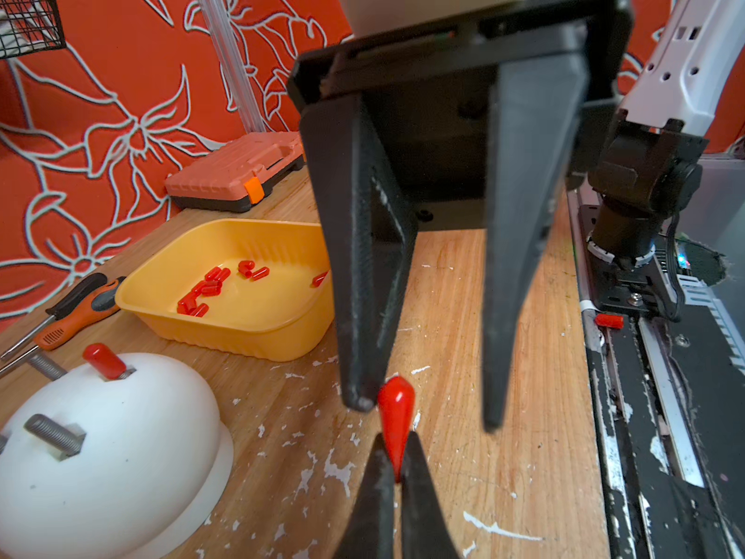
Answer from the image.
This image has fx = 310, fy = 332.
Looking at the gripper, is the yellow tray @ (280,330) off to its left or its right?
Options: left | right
left

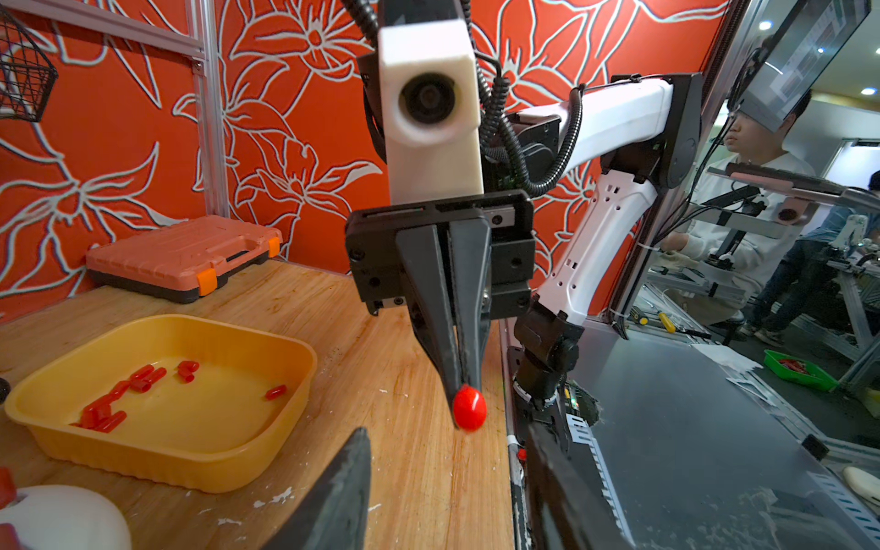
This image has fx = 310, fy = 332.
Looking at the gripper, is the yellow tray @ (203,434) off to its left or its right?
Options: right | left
left

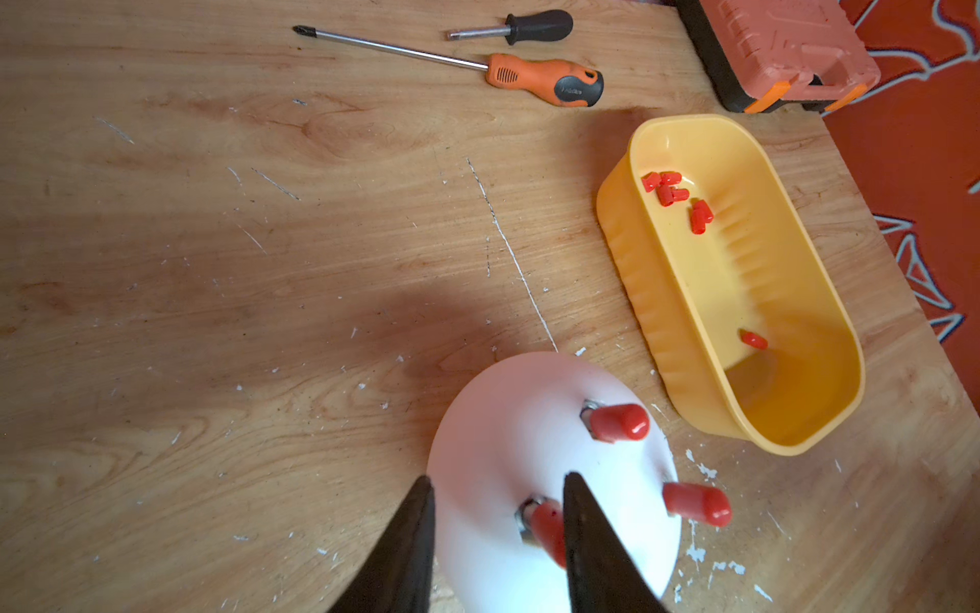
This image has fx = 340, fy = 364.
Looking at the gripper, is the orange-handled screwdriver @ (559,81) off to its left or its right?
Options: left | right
right

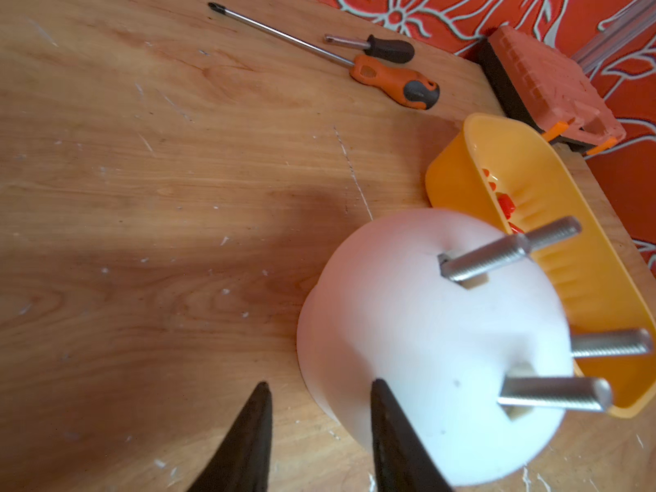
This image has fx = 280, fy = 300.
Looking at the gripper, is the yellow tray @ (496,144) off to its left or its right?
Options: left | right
right

